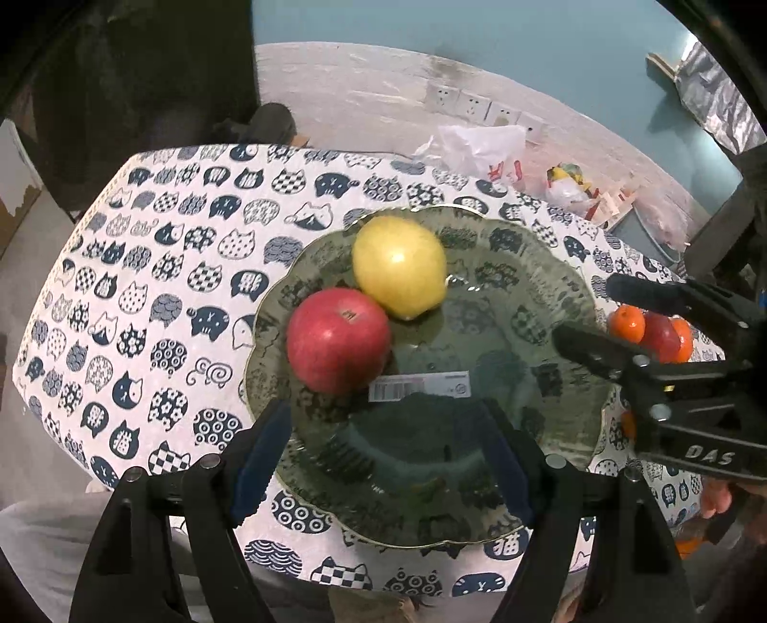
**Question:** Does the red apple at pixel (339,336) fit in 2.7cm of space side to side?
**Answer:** No

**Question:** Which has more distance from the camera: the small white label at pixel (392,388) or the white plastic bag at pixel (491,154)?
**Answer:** white plastic bag

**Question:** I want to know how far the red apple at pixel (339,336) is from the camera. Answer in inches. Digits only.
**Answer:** 6.7

